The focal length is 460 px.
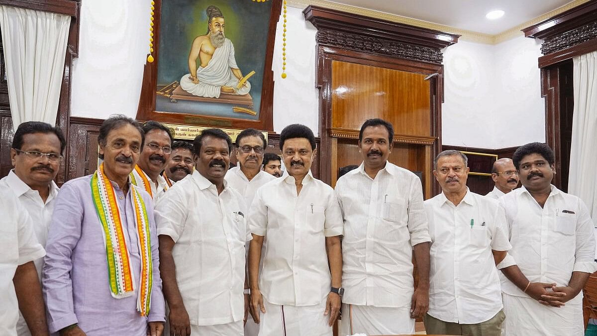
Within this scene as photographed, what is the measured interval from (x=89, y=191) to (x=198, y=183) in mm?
550

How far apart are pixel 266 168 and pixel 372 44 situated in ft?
9.45

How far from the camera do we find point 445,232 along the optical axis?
2.70 meters

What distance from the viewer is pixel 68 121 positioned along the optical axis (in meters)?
4.72

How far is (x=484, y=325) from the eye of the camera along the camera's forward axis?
2.56 m

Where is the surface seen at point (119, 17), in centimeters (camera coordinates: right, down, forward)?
(-196, -165, 502)

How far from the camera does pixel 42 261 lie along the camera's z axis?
1.96 metres

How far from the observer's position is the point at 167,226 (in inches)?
85.7

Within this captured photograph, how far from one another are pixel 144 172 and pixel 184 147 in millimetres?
844

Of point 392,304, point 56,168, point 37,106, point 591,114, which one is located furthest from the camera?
point 591,114

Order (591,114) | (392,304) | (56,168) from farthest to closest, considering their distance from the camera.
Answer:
(591,114)
(392,304)
(56,168)

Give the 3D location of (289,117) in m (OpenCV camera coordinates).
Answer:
(-0.11, -0.64, 5.76)

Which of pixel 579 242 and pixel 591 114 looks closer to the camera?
pixel 579 242

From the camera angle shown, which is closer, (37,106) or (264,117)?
(37,106)

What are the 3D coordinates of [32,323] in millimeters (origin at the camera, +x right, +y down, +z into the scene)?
(-1013, 591, 1742)

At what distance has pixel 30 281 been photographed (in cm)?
176

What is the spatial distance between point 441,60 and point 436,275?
4657 millimetres

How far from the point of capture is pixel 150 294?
6.59 ft

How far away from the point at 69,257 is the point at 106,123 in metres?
0.63

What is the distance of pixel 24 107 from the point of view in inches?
176

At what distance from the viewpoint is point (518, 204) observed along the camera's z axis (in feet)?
9.69

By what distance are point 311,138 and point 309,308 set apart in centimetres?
95

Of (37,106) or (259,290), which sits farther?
(37,106)
